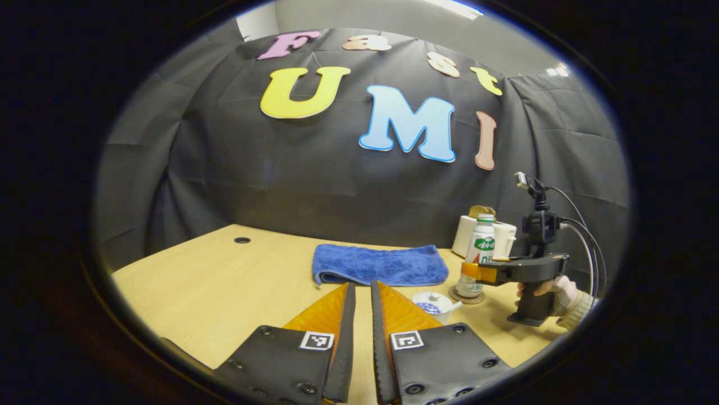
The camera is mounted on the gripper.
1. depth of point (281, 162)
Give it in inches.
26.1 inches.
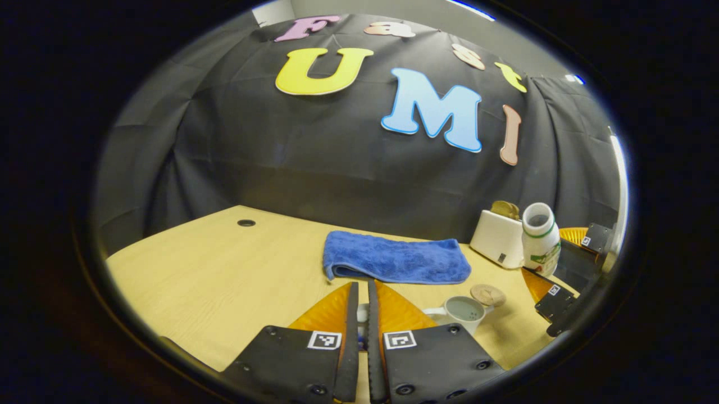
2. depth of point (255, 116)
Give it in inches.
21.6 inches.
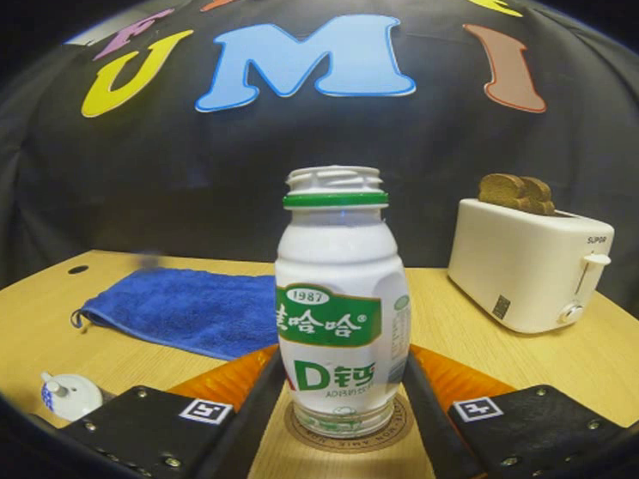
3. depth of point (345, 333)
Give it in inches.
3.6 inches.
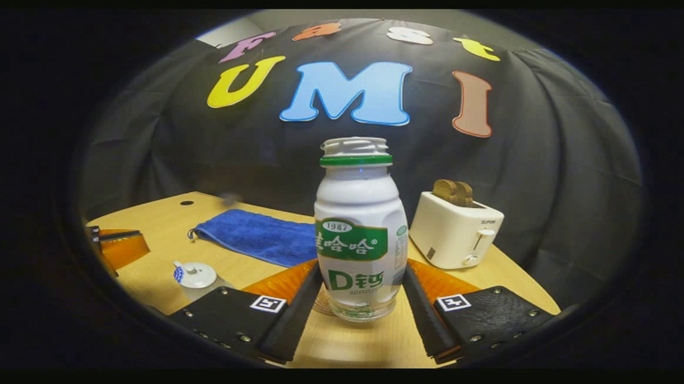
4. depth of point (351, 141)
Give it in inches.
3.7 inches.
